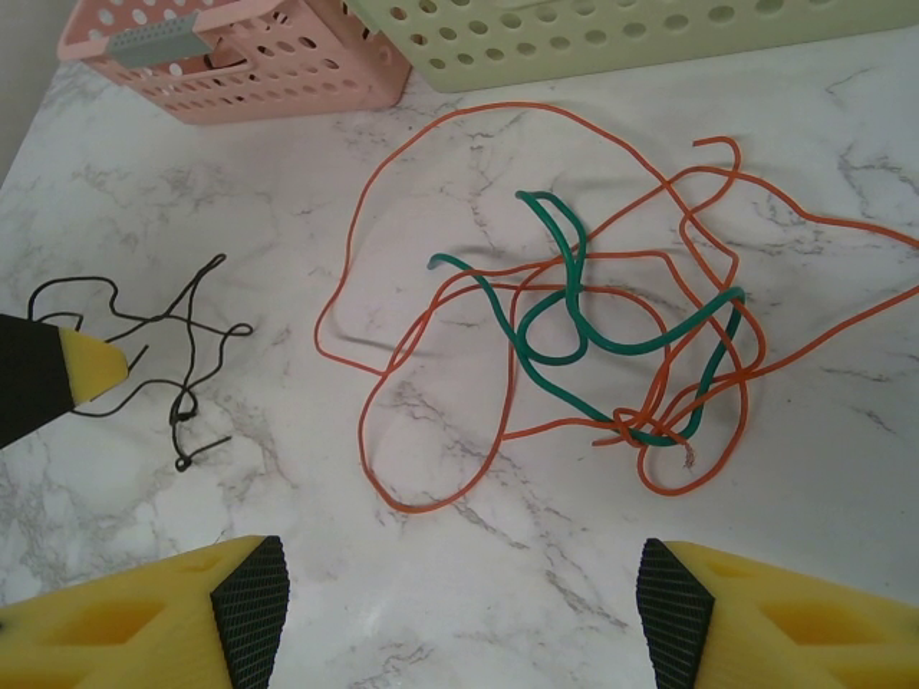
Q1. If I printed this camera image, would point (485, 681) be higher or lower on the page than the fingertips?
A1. lower

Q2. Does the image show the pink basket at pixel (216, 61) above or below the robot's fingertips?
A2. above

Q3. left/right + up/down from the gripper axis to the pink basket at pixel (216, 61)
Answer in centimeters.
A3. 12.7 centimeters to the left and 8.0 centimeters up

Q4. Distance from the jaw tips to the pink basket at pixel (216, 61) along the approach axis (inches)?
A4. 10.0 inches

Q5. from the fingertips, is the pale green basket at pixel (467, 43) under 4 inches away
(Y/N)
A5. N

